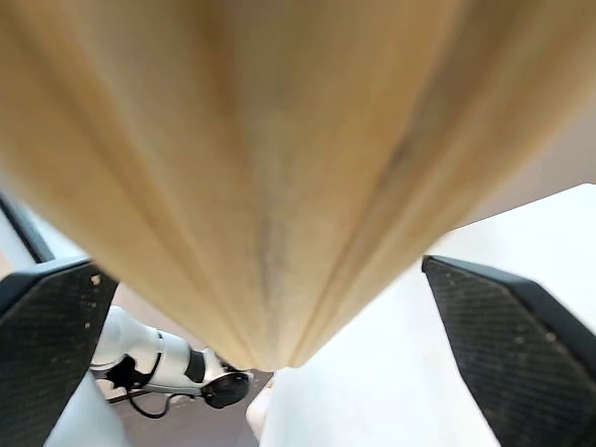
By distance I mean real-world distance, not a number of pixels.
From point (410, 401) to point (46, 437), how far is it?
1.411 feet

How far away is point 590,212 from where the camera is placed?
0.61 metres

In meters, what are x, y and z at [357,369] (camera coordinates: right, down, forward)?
(0.095, 0.233, 0.484)

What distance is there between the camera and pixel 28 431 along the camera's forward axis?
2.38 inches

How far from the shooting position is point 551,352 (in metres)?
0.05

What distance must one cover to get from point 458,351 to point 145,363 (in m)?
0.42

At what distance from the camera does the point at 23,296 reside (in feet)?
0.20

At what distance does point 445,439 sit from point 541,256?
0.39 meters

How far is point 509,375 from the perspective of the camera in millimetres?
63

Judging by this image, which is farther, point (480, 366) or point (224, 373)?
point (224, 373)

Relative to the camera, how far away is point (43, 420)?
6.4 cm

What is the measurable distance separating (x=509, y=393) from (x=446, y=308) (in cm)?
2.7

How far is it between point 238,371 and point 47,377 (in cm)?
47.4

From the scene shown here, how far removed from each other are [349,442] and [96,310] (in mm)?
404

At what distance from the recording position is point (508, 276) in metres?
0.07

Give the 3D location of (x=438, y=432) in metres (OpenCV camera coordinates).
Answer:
(0.161, 0.239, 0.346)

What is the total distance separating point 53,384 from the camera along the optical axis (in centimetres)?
6.8

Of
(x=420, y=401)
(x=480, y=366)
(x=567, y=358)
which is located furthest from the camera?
(x=420, y=401)

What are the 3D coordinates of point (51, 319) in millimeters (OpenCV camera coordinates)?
(-57, 22, 68)

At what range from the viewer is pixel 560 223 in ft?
2.04

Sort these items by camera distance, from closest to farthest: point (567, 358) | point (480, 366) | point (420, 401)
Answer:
point (567, 358) → point (480, 366) → point (420, 401)

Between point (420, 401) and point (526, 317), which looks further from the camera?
point (420, 401)
